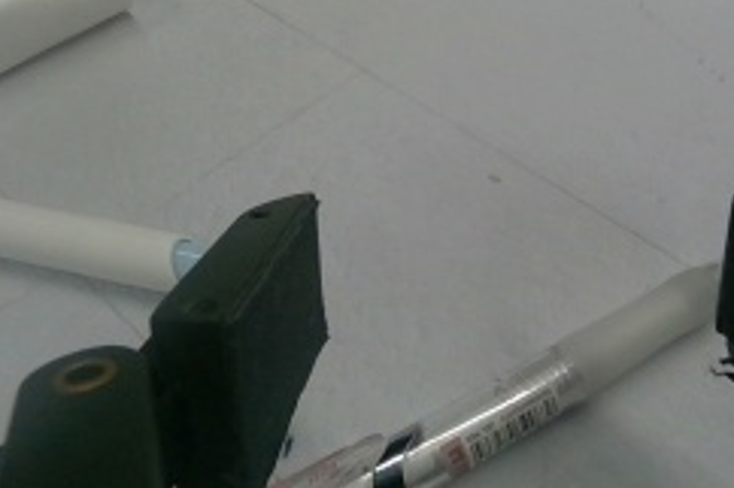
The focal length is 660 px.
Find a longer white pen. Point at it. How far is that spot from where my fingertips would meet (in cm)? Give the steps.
Where the fingertips would meet: pixel (515, 240), depth ≈ 11.2 cm
Longer white pen: pixel (95, 247), depth ≈ 13.7 cm
Forward = object depth − fingertip depth = 13.7 − 11.2 = 2.5 cm
Right of the fingertips ≈ -8.6 cm
Down from the fingertips ≈ 0.3 cm
Straight-line distance = √(forward² + right² + down²) = √(2.5² + (-8.6)² + 0.3²) = 9.0 cm
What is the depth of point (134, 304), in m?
0.141
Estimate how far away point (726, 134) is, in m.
0.185
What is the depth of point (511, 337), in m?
0.141
